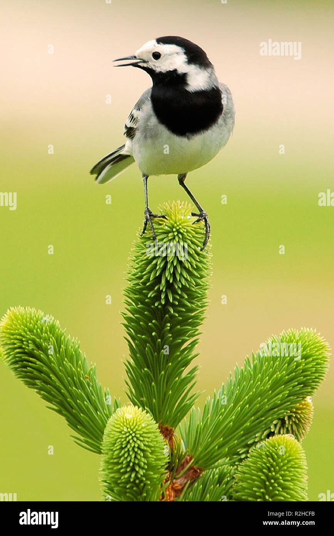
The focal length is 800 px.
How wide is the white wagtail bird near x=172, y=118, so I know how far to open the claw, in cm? 4.4 cm
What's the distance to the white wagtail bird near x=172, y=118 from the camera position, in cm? 34.5 cm
